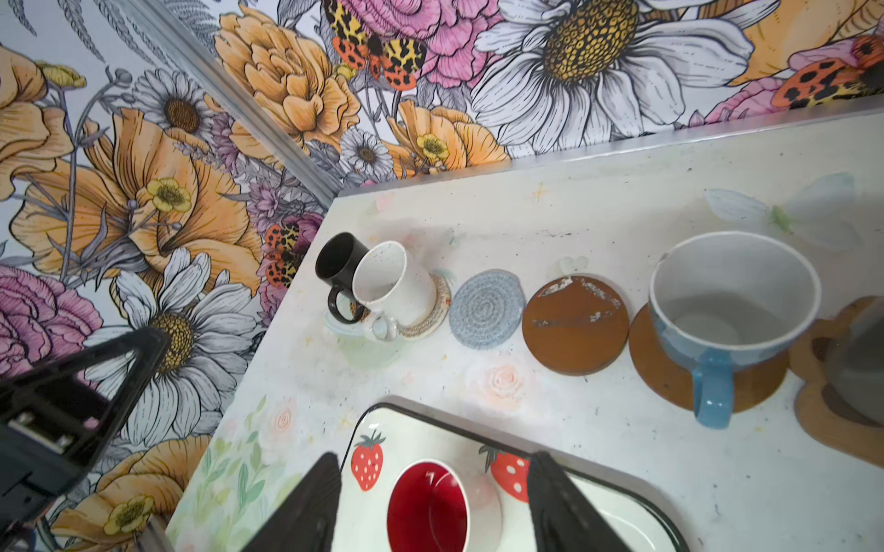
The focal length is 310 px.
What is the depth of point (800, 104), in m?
0.35
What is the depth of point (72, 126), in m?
0.47
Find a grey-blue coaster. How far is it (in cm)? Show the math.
Position in the image: (489, 300)
Edge pixels: (449, 322), (524, 297)
Span in pixels = sqrt((524 - 449)^2 + (322 - 297)^2) = 79 px
Physical span: about 10.5 cm
Distance from the camera = focal length * physical span / span in pixels = 310 * 10.5 / 79 = 41.2 cm
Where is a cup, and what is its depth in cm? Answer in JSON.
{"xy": [735, 286], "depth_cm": 24.2}
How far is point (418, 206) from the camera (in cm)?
59.6
